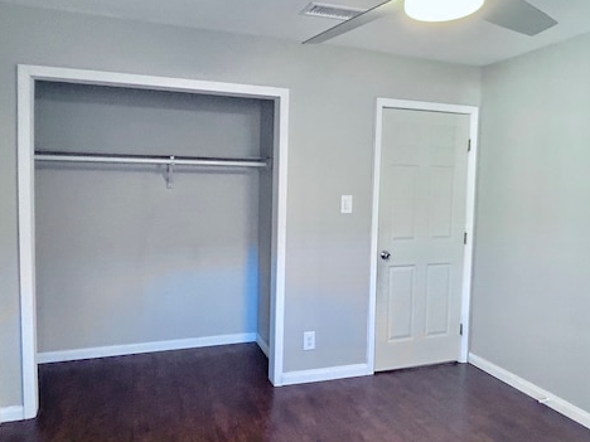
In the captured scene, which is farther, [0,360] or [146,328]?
[146,328]

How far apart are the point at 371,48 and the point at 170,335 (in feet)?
9.10

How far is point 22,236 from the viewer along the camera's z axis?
8.32ft

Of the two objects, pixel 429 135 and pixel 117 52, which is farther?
pixel 429 135

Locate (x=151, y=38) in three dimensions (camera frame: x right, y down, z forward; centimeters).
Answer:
(-87, -111, 271)

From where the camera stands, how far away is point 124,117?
3495 mm

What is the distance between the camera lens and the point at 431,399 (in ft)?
10.1

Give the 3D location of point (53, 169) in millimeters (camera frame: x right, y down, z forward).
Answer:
(-1818, -390, 3354)

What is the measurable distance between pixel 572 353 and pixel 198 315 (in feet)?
9.06

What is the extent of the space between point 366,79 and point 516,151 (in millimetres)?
1190

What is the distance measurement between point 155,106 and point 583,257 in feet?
10.5

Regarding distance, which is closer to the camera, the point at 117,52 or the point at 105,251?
the point at 117,52

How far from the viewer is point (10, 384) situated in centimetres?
261

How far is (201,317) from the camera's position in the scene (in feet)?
12.8

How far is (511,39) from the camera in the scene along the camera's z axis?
9.39 ft

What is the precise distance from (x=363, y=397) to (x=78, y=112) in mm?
2927

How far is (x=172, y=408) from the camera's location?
2.85 m

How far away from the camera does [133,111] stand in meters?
3.51

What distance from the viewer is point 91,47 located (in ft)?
8.51

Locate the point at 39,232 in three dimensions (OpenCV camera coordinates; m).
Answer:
(-1.92, 0.08, 3.36)

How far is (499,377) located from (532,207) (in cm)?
129
